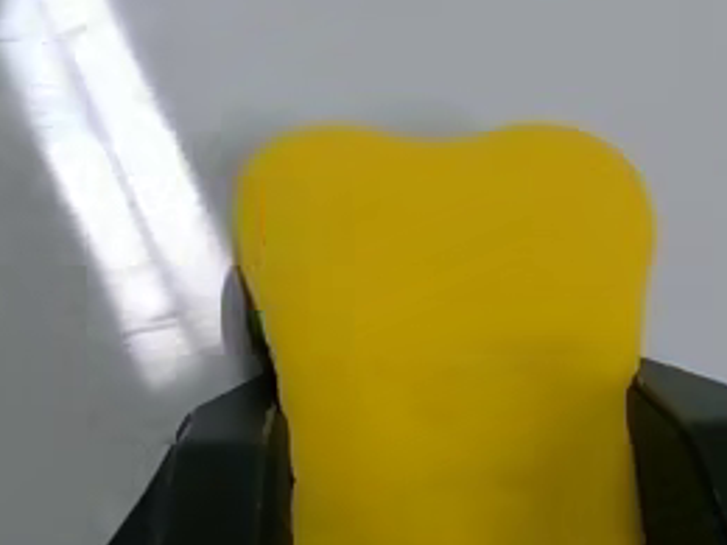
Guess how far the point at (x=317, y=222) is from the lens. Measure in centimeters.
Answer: I'd estimate 9.7 cm.
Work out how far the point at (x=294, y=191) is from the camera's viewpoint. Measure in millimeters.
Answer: Maybe 98 mm.
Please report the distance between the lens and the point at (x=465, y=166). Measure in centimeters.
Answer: 10.1 cm from the camera.
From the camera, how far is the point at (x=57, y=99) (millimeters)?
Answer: It's 108 mm away.
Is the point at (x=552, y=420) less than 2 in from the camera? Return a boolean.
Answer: false
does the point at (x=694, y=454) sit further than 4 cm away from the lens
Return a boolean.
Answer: true
